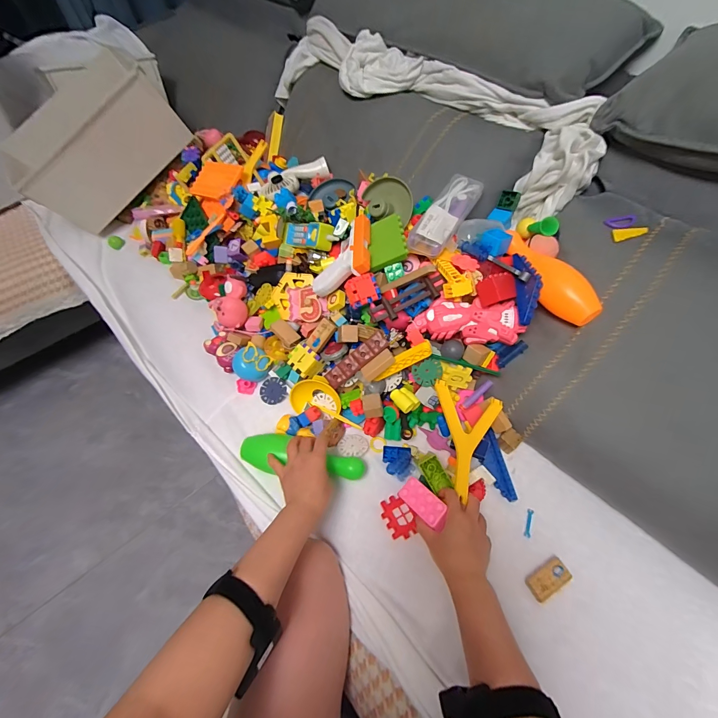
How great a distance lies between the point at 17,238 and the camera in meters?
1.049

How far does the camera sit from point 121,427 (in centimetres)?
109.1

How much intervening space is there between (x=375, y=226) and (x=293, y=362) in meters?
0.288

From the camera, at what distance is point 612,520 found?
533 millimetres

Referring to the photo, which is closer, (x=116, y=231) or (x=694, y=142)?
(x=694, y=142)

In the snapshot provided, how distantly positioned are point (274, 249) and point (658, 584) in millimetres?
862

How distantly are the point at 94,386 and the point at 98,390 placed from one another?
20mm

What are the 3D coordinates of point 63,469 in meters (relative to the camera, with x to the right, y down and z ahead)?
(-0.878, 0.327, 1.017)

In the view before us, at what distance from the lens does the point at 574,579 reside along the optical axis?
47.8cm

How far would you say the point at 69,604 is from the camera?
80.7cm

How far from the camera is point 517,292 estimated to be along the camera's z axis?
0.547 meters

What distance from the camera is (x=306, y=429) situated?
596 mm

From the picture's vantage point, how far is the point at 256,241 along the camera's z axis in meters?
0.744

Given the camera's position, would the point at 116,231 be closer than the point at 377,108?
No

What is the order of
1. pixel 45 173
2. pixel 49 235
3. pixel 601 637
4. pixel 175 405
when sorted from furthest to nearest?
pixel 49 235, pixel 45 173, pixel 175 405, pixel 601 637

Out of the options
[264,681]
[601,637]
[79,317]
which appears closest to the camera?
[264,681]

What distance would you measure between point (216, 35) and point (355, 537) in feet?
4.856

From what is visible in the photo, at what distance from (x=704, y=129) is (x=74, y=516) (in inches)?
59.90

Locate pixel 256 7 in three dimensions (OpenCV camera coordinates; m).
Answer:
(-0.305, -1.044, 1.018)

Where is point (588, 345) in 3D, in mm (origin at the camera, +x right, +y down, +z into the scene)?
(353, -21, 527)

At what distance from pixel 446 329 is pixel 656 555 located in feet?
1.501

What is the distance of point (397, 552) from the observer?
50.2cm
